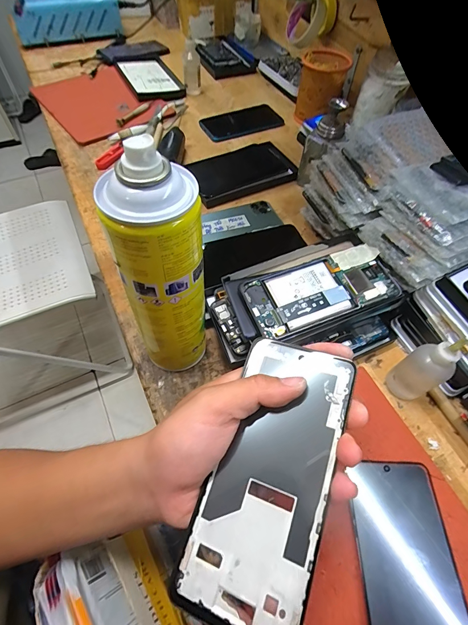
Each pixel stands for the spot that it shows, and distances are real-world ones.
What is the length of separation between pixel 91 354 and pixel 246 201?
840 millimetres

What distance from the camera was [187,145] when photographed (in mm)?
541

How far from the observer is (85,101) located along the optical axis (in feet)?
2.234

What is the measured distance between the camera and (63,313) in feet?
3.714

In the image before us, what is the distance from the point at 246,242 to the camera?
419 millimetres

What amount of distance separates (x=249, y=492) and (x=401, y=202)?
29.6cm

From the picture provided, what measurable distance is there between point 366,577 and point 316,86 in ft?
2.134

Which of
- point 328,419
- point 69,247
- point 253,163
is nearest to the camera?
point 328,419

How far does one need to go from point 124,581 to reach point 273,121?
67.2 cm

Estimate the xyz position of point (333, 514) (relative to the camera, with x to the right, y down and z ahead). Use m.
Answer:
(0.084, 0.170, 0.271)

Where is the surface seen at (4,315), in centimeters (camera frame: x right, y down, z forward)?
(-48.7, 0.5, 68.2)

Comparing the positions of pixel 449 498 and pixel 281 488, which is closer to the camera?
pixel 281 488

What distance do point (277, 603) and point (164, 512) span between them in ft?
0.263

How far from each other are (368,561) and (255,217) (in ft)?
1.315

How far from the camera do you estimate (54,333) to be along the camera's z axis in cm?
110.7

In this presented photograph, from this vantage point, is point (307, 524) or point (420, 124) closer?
point (307, 524)

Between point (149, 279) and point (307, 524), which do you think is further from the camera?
point (149, 279)

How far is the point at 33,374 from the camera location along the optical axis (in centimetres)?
102.7

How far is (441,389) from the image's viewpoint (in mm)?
334

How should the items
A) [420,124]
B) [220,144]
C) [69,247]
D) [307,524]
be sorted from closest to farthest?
[307,524] → [420,124] → [220,144] → [69,247]

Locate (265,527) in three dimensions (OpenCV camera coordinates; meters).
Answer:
(0.019, 0.126, 0.189)

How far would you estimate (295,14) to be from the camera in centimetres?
57.8

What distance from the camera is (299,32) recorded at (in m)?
0.600
